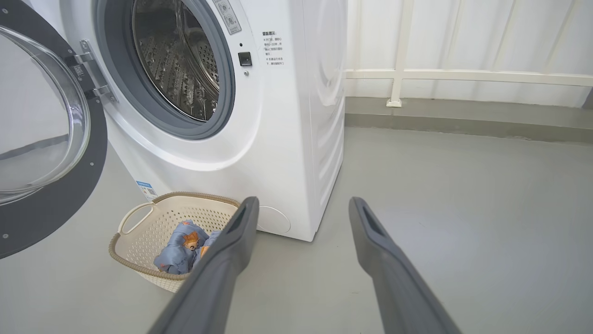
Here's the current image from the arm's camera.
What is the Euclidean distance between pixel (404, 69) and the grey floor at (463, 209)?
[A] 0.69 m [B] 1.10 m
[A]
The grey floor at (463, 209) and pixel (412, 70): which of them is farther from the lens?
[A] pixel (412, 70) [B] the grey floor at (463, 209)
[A]
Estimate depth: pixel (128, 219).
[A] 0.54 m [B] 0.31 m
[A]
